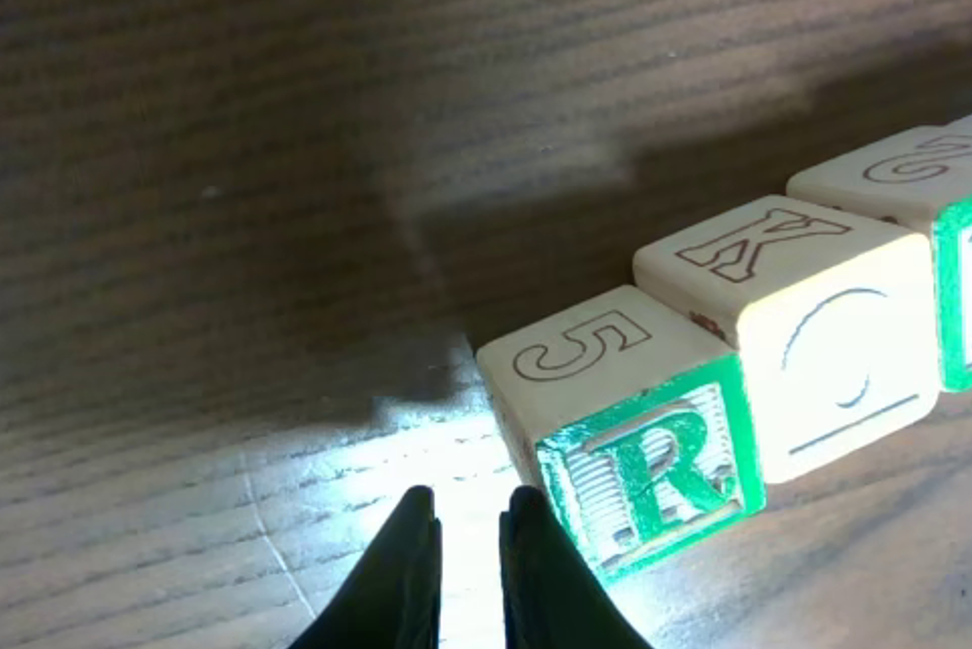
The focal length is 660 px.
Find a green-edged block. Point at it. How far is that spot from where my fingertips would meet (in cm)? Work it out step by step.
Where the fingertips would meet: pixel (458, 524), depth ≈ 9.5 cm
Green-edged block: pixel (692, 411), depth ≈ 8.4 cm
Forward = object depth - fingertip depth = 8.4 - 9.5 = -1.1 cm
Right of the fingertips ≈ 3.0 cm
Down from the fingertips ≈ -1.8 cm
Straight-line distance = sqrt(forward^2 + right^2 + down^2) = sqrt((-1.1)^2 + 3.0^2 + (-1.8)^2) = 3.7 cm
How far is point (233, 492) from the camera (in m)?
0.107
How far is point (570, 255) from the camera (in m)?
0.108
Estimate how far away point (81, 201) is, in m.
0.089
